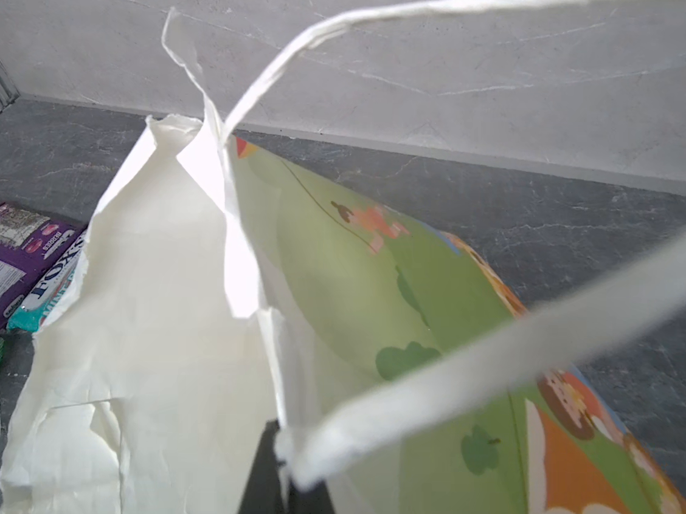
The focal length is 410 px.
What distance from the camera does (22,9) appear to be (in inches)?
20.68

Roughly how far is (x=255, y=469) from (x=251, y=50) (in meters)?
0.513

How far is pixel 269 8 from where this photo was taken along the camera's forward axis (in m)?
0.448

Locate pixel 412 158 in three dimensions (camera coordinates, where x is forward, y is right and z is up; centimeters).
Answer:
(50.3, 8.0, 11.4)

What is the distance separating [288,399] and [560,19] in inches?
17.58

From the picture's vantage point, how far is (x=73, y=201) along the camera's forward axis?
1.564 ft

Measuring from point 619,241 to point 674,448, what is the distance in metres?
0.174

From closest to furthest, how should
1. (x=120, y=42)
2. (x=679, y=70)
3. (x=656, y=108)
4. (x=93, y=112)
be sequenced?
(x=679, y=70) → (x=656, y=108) → (x=120, y=42) → (x=93, y=112)

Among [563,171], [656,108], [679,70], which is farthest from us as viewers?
[563,171]

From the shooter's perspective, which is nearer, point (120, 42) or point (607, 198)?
point (607, 198)

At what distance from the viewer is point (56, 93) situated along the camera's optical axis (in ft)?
2.081

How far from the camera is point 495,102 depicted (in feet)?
1.556

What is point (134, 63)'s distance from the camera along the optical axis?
0.548 meters

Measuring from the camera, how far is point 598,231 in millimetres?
439

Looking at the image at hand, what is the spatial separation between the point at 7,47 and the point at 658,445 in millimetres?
933

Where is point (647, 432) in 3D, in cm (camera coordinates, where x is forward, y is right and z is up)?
(33.6, 21.2, -11.4)

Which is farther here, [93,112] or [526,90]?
[93,112]

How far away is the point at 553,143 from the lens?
0.496 metres

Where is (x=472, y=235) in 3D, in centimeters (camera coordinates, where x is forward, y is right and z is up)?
(43.8, 12.7, 2.3)

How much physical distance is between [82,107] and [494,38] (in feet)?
1.980

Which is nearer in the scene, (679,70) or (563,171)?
(679,70)

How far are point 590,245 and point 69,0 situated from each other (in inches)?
27.68

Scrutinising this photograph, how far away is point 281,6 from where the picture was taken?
0.443 metres
